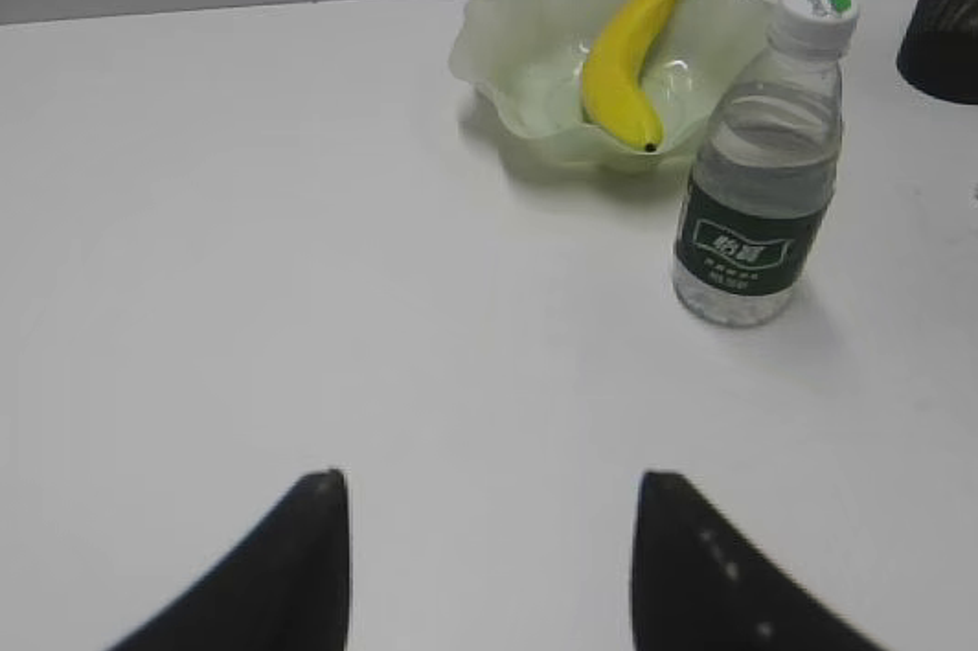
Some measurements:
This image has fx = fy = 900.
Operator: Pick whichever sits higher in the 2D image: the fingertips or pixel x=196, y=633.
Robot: the fingertips
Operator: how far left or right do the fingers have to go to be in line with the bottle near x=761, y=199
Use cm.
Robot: 12.6 to the right
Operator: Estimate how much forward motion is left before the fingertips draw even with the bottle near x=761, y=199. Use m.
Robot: 0.291
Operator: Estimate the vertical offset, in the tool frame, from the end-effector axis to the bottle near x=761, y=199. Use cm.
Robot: 3.2 down
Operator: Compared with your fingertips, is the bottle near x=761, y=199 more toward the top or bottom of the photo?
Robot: top
